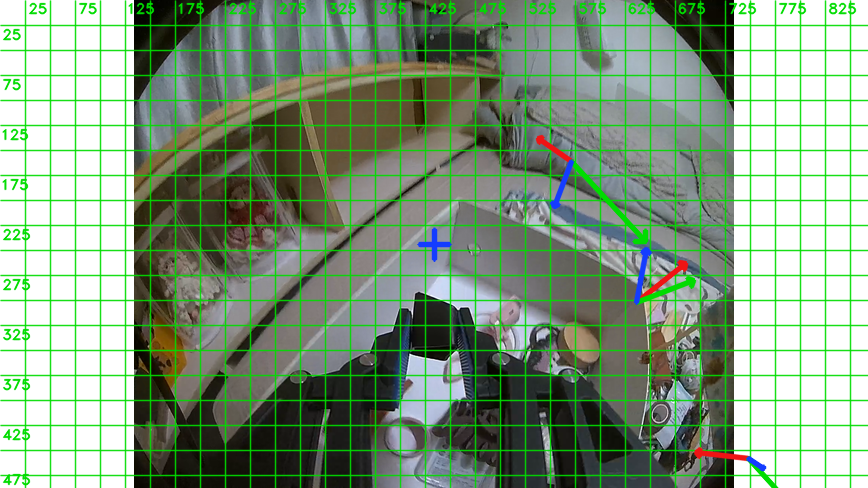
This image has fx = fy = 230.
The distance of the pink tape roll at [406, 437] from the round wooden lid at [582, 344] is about 23.6 cm.
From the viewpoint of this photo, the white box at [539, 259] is 25.7 cm away.
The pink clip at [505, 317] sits 24.5 cm from the camera.
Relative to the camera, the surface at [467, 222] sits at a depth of 28.4 cm.
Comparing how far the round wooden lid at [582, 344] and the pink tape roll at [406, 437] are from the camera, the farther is the round wooden lid.
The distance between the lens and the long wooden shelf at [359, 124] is 60.1 cm.
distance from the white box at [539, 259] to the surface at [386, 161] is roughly 55.8 cm
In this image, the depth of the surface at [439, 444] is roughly 17.5 cm.
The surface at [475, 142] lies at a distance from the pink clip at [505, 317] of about 77.3 cm.
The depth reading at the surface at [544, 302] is 28.7 cm.
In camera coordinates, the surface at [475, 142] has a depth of 81.5 cm.
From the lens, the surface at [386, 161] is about 64.9 cm away.
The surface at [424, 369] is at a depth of 23.6 cm.
